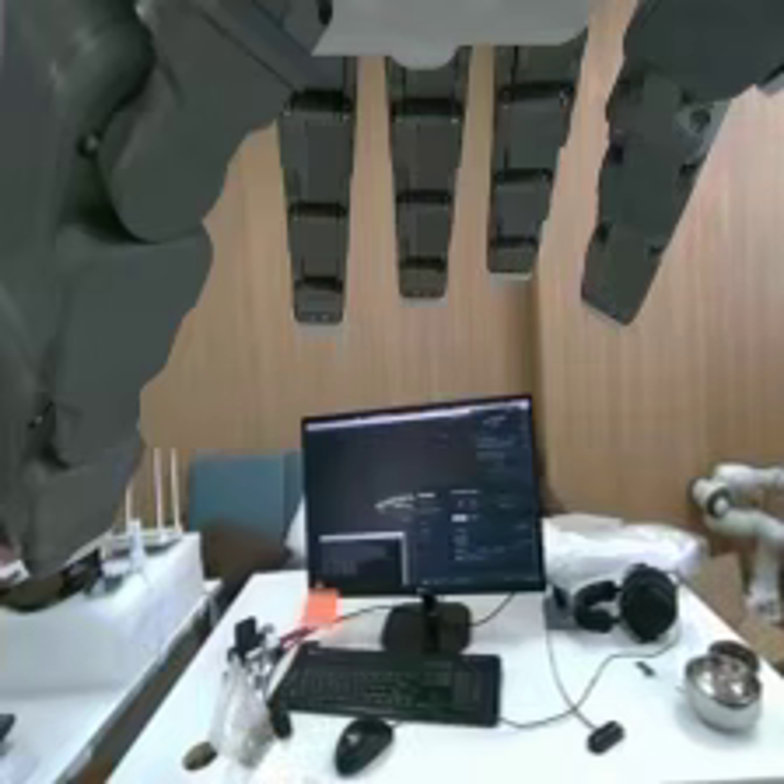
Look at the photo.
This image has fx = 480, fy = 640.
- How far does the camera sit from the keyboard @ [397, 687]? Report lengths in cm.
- Roughly 92.8 centimetres from the viewpoint.
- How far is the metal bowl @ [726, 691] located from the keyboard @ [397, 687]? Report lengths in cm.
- Around 56.5 centimetres, point to point.
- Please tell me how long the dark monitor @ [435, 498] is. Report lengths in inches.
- About 20.6 inches.
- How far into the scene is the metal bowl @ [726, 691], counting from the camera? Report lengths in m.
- Close to 0.785 metres.
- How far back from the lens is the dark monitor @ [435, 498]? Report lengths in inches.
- Depth: 42.9 inches.
